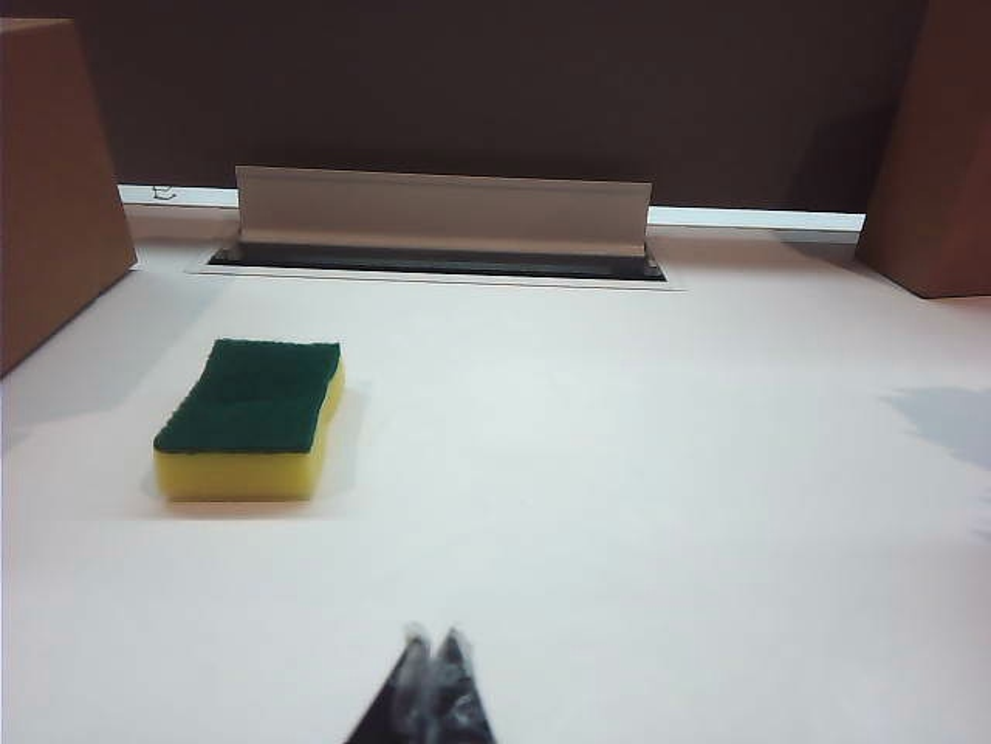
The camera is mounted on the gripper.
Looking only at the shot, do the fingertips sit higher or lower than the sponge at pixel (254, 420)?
lower
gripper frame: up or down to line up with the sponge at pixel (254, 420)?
down
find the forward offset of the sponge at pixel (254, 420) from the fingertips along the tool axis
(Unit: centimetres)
21.0
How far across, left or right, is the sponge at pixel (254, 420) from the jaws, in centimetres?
11.5 left
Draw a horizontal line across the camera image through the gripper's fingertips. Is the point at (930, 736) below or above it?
below
